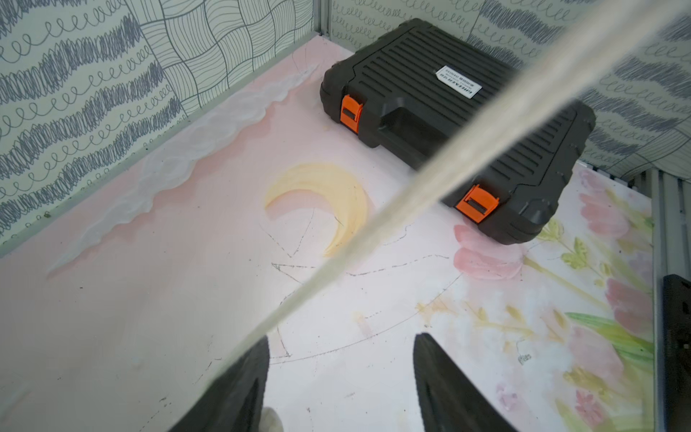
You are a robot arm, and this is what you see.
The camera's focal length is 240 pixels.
Operator: If you measured straight from pixel (219, 76) to pixel (269, 152) with a ruler, what would you get, in m?
Robot: 0.194 m
Operator: Need depth of pixel (212, 280) from the camera. In m, please.
Robot: 0.296 m
Operator: Please tell me the depth of pixel (269, 152) as seen from the camera. In m, please.
Robot: 0.396 m
Operator: I'd like the distance from the camera to pixel (439, 86). In m, please.
Robot: 0.383 m
Operator: how much further is pixel (106, 160) than pixel (109, 20) from the cam
In m, please.
Robot: 0.073 m
